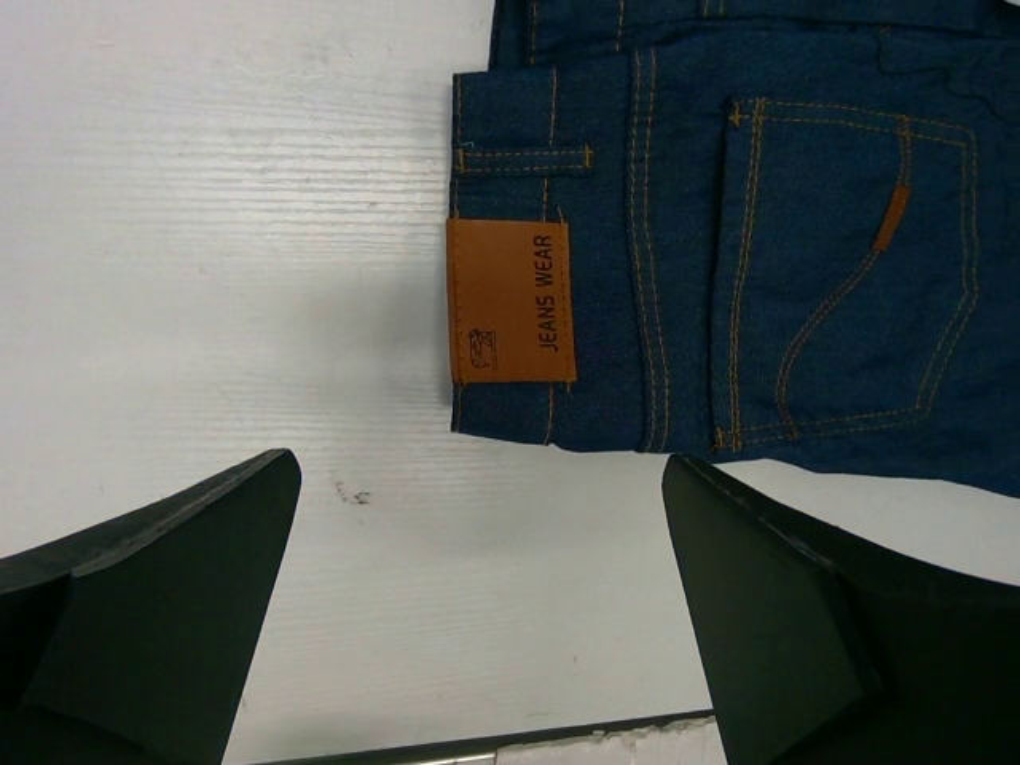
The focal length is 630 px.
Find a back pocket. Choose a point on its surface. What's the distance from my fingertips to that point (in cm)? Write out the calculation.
Where the fingertips would meet: pixel (481, 463), depth ≈ 14.9 cm
Back pocket: pixel (845, 298), depth ≈ 29.9 cm
Ahead = object depth - fingertip depth = 29.9 - 14.9 = 15.0 cm
Right of the fingertips ≈ 17.1 cm
Down from the fingertips ≈ -6.2 cm
Straight-line distance = sqrt(ahead^2 + right^2 + down^2) = sqrt(15.0^2 + 17.1^2 + (-6.2)^2) = 23.6 cm
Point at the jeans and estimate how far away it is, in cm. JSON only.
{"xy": [791, 211], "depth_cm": 28.0}
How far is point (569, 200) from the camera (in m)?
0.264
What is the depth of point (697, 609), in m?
0.125
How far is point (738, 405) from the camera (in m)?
0.294
